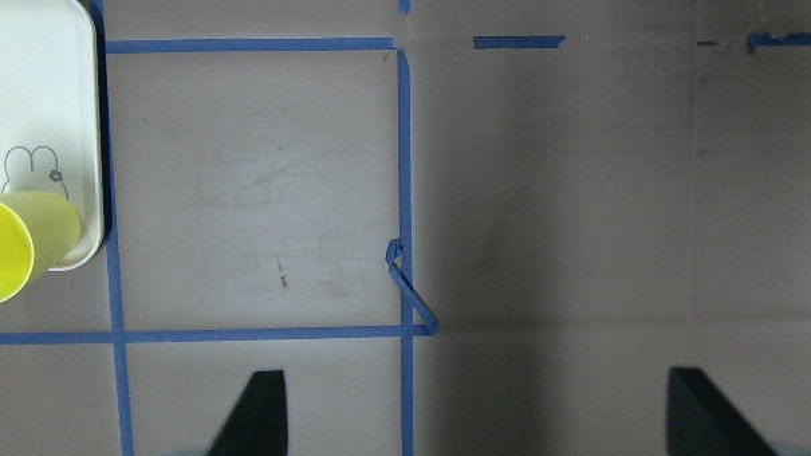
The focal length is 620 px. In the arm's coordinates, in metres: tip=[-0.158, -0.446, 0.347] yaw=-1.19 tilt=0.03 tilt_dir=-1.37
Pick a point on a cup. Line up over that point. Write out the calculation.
Cup: pixel (40, 224)
Where the gripper would land: (437, 175)
Offset right in the picture ≈ -0.283 m
Offset up in the picture ≈ -0.021 m
Picture right, in the arm's axes = (cos(yaw), sin(yaw)) = (cos(-1.19), sin(-1.19)) = (0.372, -0.928)
Picture up, in the arm's axes = (-sin(yaw), cos(yaw)) = (0.928, 0.372)
Move = offset right × picture right + offset up × picture up = -0.283 × (0.372, -0.928) + (-0.021) × (0.928, 0.372) = (-0.125, 0.255) m
New position = tip + move = (-0.158, -0.446) + (-0.125, 0.255) = (-0.283, -0.191) m
Length of the move = √((-0.125)² + 0.255²) = 0.284 m
Lined up to begin with (within 0.02 m)? 0.284 ≥ 0.02, so no
